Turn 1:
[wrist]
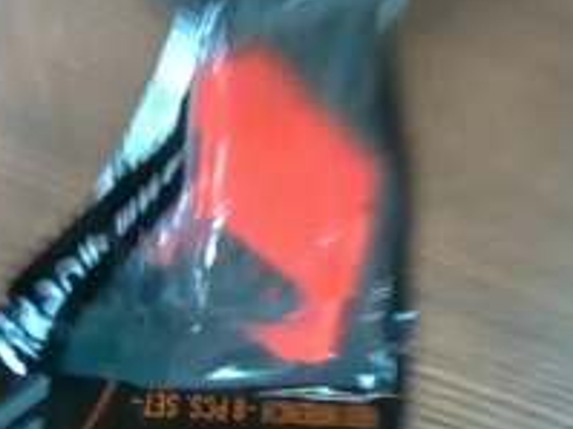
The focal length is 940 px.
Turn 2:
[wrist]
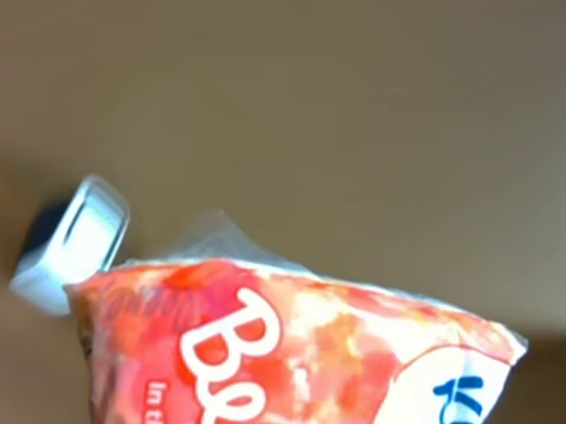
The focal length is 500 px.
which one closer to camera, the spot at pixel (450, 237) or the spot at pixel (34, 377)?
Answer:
spot at pixel (34, 377)
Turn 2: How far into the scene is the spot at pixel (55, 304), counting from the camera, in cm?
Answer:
58.6
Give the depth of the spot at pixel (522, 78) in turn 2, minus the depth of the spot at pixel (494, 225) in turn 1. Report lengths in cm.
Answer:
37.1
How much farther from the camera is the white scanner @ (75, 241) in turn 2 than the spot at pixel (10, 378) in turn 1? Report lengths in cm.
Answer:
38.0
